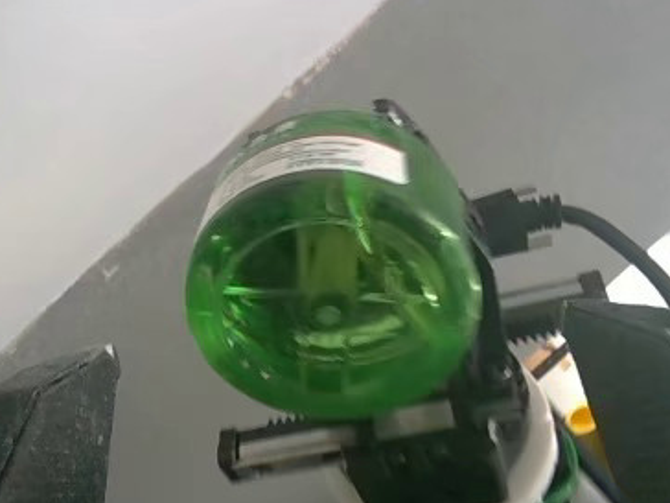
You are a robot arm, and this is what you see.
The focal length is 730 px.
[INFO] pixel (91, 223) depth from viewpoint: 0.58 m
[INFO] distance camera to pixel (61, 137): 0.40 m
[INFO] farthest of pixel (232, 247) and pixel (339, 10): pixel (339, 10)
